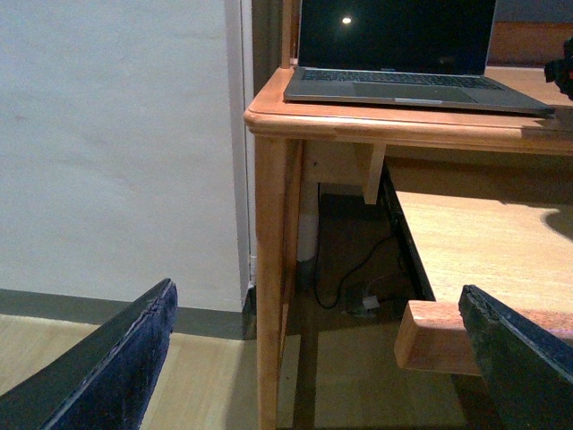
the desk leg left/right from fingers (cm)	left: 2
